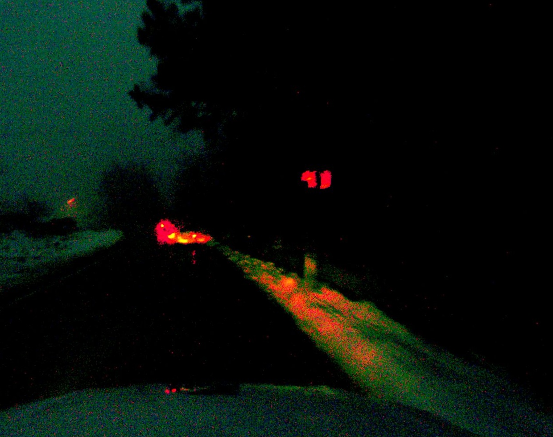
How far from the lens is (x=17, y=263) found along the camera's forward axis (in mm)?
13578

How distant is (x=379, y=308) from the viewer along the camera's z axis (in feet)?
23.0

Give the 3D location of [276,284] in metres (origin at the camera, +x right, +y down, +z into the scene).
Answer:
(-0.03, 1.45, 9.79)

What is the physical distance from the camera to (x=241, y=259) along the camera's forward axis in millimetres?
15826

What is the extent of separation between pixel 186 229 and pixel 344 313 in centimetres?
1733

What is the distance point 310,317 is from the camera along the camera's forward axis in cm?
681

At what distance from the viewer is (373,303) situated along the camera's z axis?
7.29 meters

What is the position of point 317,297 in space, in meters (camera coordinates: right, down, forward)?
(0.72, 1.45, 8.37)

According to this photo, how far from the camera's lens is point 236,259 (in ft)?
53.7

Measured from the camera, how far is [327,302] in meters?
8.01

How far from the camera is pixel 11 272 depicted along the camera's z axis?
1116 cm

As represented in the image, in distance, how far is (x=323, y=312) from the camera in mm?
6818

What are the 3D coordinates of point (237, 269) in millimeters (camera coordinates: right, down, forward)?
(-1238, 1580, 13553)
